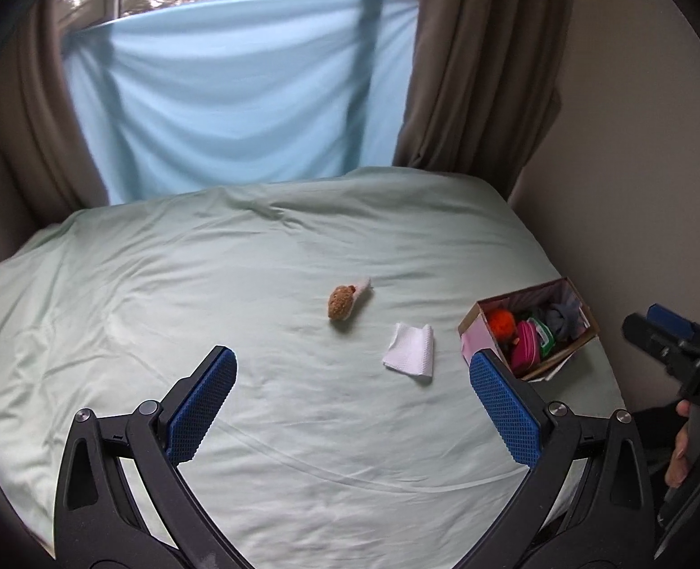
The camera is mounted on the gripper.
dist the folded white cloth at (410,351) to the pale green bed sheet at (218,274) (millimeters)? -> 431 millimeters
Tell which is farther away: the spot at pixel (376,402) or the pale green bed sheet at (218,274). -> the pale green bed sheet at (218,274)
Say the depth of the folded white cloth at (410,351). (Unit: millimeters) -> 500 millimeters
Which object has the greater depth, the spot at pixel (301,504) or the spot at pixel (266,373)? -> the spot at pixel (266,373)
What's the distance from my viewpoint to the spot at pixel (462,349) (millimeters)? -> 517 millimeters
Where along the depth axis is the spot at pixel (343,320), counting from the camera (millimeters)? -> 540 millimeters
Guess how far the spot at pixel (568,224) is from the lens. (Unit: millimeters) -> 739 millimeters
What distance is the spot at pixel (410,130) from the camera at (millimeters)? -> 768 millimeters
